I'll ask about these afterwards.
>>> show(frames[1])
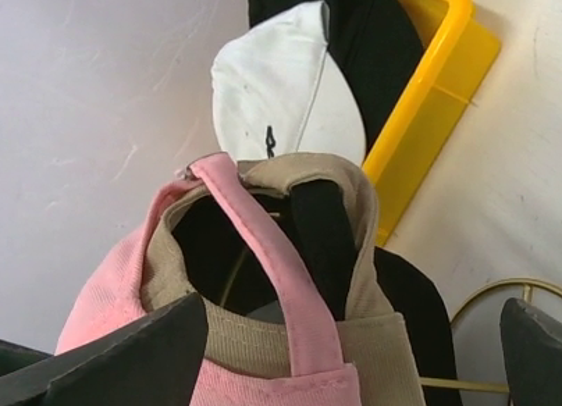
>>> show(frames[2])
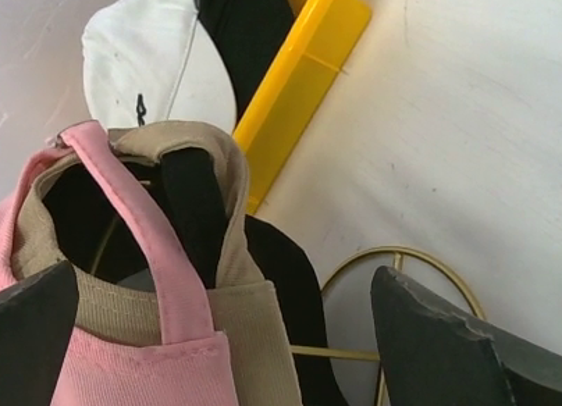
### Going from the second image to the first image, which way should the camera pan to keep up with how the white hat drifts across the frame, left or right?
Right

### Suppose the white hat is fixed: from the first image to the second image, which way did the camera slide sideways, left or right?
Right

